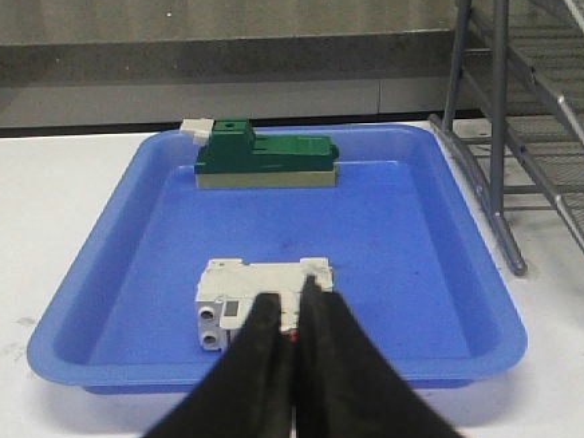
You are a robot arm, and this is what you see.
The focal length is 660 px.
Which is farther out, the spot at x=484, y=316 or the spot at x=354, y=137? Tell me briefly.
=> It would be the spot at x=354, y=137.
What's the depth to the spot at x=87, y=407 (m)? Round it. Tell me briefly.
=> Roughly 0.35 m.
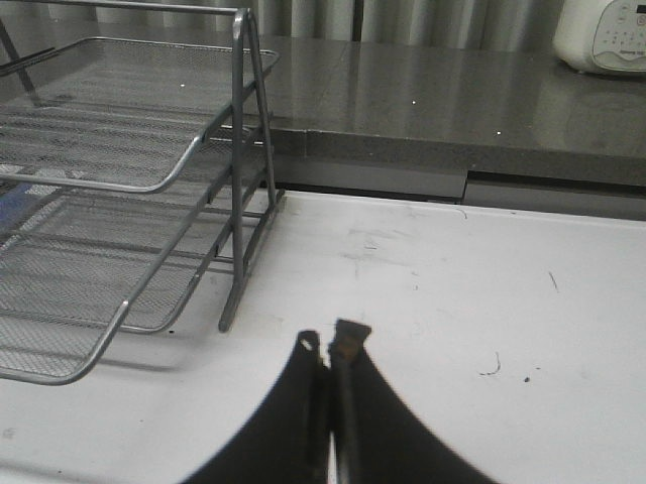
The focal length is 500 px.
Which is farther out, the spot at x=407, y=363 or the rack at x=132, y=187? Tell me briefly.
=> It would be the spot at x=407, y=363.
What's the depth to the spot at x=264, y=322 (m)? Round it. Tell me briefly.
=> Roughly 0.49 m.
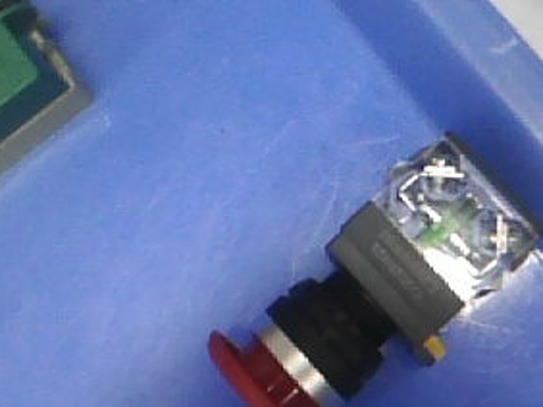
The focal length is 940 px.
What's the depth to the spot at x=291, y=124 (m)? Round it. Tell me briefly.
=> Roughly 0.25 m.
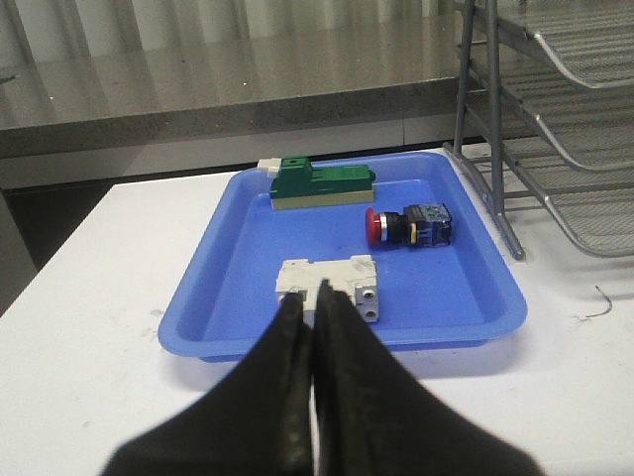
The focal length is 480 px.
What's the depth to the green block at x=322, y=183 (m)? Round it. Tell me briefly.
=> Roughly 0.55 m.
